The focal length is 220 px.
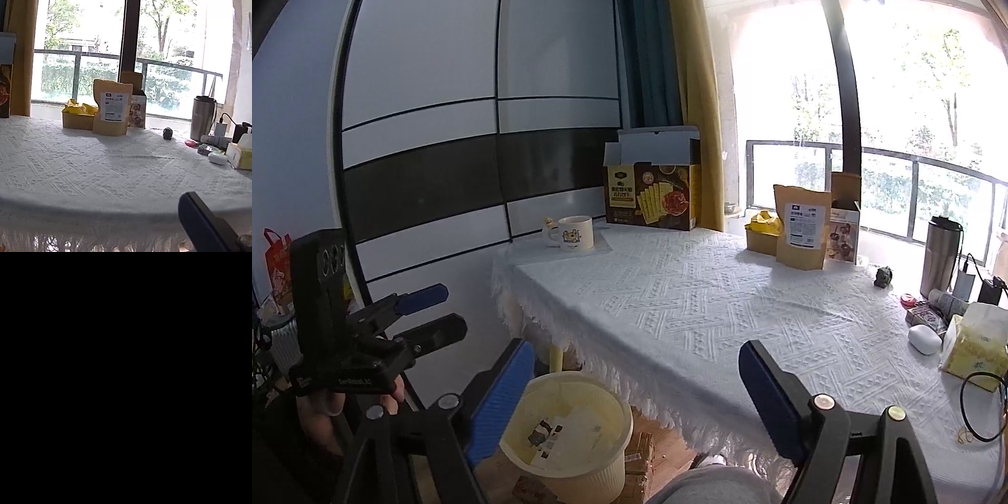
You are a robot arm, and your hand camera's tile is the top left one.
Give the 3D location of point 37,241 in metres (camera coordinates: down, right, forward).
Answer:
(0.204, -0.148, 0.330)

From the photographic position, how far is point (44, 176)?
0.415 metres

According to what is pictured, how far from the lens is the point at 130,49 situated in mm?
1020

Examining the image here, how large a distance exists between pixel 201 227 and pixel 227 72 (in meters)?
2.696

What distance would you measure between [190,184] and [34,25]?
0.833 meters

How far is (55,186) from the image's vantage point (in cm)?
38.6

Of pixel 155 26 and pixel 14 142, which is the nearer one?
pixel 14 142

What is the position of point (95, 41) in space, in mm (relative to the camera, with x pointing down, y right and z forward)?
(-988, -332, 2452)

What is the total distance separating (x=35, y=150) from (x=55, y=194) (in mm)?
214

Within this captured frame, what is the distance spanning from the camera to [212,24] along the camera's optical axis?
239.7 cm

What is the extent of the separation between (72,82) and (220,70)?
1843 millimetres

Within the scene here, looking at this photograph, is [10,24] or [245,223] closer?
[245,223]

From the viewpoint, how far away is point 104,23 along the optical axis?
2396 millimetres

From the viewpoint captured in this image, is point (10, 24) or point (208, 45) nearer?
point (10, 24)

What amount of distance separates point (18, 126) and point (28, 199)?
1.497 ft

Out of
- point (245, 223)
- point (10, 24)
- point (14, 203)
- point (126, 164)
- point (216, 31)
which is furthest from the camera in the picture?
point (216, 31)

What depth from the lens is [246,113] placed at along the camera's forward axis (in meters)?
2.197

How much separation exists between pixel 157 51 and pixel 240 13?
1183 millimetres

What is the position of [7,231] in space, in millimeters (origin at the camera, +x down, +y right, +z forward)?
(185, -198, 315)

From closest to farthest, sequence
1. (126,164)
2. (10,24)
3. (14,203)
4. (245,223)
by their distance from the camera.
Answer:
(14,203) → (245,223) → (126,164) → (10,24)

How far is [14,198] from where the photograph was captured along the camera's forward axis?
318 mm

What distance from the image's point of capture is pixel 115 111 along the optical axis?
2.491ft

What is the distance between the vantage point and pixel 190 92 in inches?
105.34
